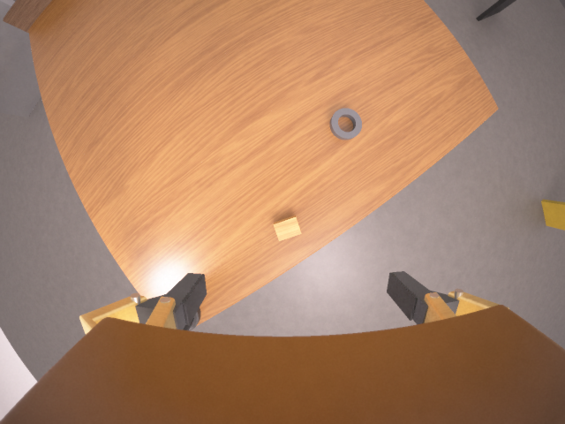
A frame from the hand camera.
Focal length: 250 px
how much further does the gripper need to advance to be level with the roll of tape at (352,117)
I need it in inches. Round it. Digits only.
12
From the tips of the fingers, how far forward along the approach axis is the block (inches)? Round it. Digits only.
12
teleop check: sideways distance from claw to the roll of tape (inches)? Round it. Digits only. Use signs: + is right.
5
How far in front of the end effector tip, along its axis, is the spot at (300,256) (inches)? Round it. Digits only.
12
